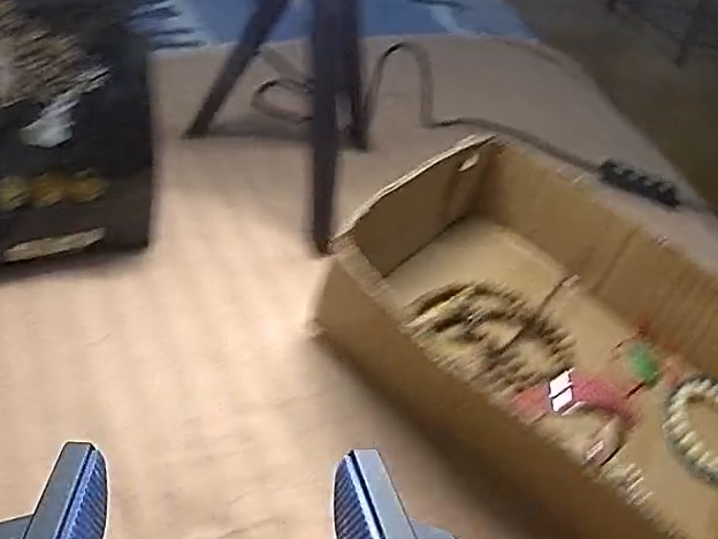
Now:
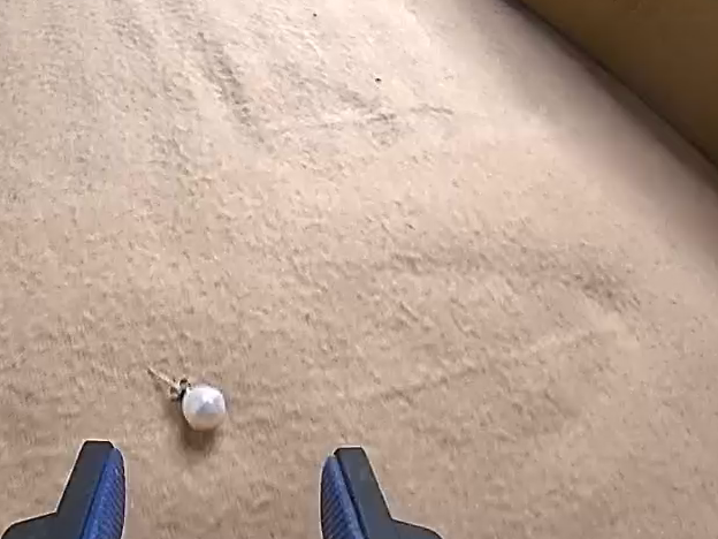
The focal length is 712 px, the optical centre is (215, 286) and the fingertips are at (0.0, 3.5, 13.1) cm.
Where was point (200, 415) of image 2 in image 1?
out of view
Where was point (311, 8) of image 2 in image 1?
[193, 431]
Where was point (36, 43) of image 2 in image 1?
out of view
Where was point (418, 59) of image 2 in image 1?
[271, 471]
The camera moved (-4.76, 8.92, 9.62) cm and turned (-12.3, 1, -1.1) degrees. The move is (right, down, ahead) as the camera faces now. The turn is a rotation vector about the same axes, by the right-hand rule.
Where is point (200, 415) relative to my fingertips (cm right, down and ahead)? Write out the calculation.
In image 1: out of view, so can't triangulate
Depth by eye ≈ 14.2 cm
Right of the camera = (x − centre x) × depth / focal length = (200 − 215) × 14.2 / 712 = -0.3 cm
Down from the camera = (y − centre y) × depth / focal length = (415 − 286) × 14.2 / 712 = 2.6 cm
From the fingertips = (right, down, depth) − fingertips = (-0.3, 2.6, 14.2) − (0.0, 3.5, 13.1) = (-0.3, -0.9, 1.1) cm
Would closing now pinch that exact spot? maybe
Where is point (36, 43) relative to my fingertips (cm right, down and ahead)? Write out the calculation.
In image 1: out of view, so can't triangulate
Depth by eye ≈ 19.9 cm
Right of the camera ≈ -5.3 cm
Down from the camera ≈ -7.3 cm
From the fingertips = (right, down, depth) − fingertips = (-5.3, -7.3, 19.9) − (0.0, 3.5, 13.1) = (-5.3, -10.8, 6.8) cm
Would closing now pinch that exact spot? no
